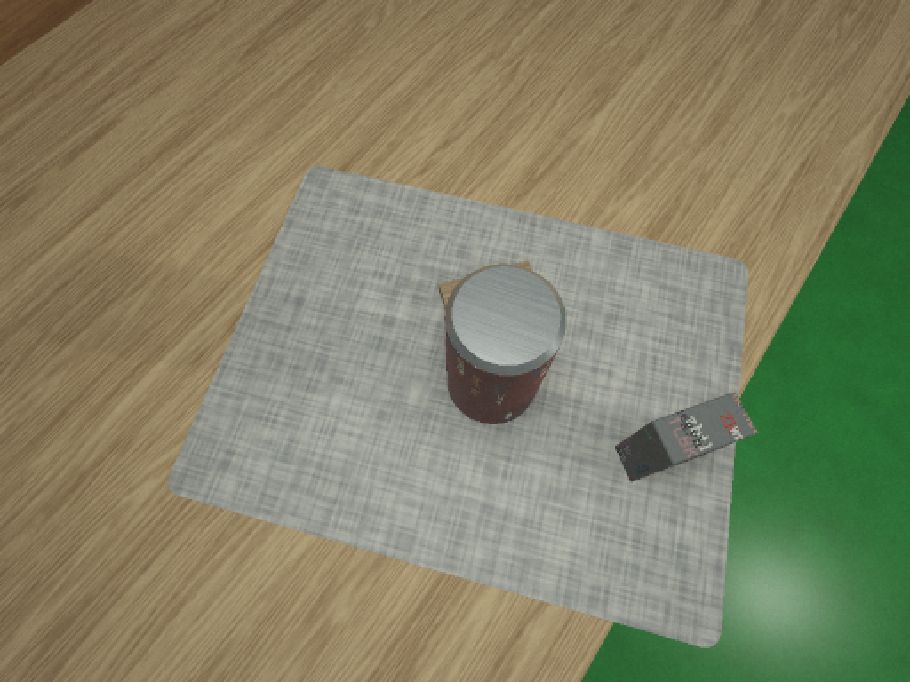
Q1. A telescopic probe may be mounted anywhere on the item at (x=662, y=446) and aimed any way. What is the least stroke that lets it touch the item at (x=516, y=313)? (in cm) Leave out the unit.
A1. 7

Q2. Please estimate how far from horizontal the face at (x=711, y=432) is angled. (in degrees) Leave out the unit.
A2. 0

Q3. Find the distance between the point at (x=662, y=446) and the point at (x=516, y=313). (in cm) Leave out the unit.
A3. 12

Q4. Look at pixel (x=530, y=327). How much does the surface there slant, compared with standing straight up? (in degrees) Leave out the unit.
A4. 90

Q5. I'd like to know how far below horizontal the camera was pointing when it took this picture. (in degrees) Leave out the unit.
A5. 68

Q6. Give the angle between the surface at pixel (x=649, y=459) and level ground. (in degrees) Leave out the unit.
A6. 90

